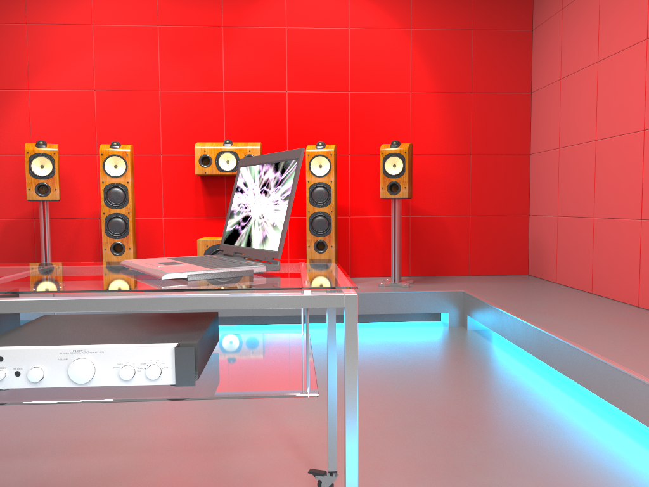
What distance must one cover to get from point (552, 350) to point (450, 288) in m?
1.47

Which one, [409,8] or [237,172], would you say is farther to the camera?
[409,8]

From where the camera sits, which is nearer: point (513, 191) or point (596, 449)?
point (596, 449)

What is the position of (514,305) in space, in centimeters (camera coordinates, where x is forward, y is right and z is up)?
(328, 111, -36)

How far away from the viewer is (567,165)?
4.02 m

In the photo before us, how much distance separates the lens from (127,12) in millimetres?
4369

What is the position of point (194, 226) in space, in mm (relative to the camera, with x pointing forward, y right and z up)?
(4513, -1041, 135)

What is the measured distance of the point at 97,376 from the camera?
109 centimetres

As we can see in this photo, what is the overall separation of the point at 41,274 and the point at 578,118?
363cm

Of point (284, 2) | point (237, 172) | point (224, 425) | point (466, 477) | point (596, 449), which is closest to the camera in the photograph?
point (237, 172)

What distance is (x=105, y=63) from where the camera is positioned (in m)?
4.38

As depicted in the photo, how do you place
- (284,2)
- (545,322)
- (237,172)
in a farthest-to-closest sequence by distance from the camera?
(284,2) > (545,322) > (237,172)

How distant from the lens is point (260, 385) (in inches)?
44.9

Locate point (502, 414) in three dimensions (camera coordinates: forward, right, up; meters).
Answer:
(2.26, 0.72, -0.69)

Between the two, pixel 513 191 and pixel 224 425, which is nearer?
pixel 224 425

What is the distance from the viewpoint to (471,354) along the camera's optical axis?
124 inches

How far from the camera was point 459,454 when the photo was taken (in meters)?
1.90

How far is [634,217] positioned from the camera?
3244 millimetres

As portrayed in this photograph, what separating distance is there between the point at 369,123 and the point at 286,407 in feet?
9.15

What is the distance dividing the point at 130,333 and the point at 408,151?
3.09 metres

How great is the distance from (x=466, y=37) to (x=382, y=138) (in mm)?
1059

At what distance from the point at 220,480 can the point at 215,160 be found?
2.92 metres

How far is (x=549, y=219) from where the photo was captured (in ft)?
14.1
